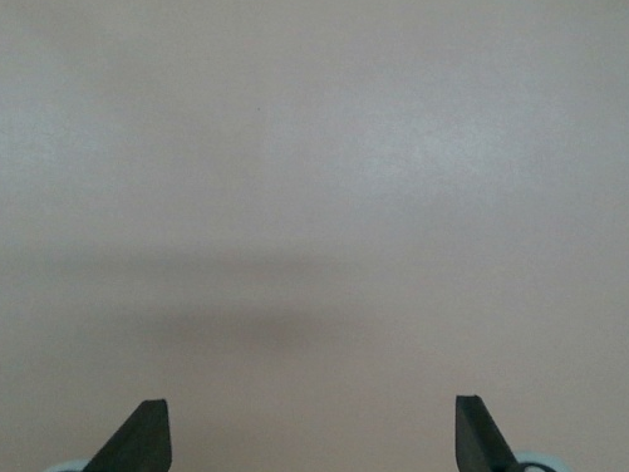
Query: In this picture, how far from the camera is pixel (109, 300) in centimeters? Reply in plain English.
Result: The picture puts pixel (109, 300) at a depth of 67.7 centimetres.
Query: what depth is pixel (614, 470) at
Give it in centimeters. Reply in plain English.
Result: From where the picture was taken, pixel (614, 470) is about 64.3 centimetres away.
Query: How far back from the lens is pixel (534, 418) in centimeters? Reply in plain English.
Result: Along the camera's viewing axis, pixel (534, 418) is 64.6 centimetres out.
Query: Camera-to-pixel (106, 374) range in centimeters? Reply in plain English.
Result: The camera sees pixel (106, 374) at a depth of 68.6 centimetres.
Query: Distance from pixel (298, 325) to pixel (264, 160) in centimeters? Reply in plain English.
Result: Measured in 3D, the distance from pixel (264, 160) to pixel (298, 325) is 22.5 centimetres.
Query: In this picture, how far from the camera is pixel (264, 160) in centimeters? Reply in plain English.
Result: The picture puts pixel (264, 160) at a depth of 64.3 centimetres.
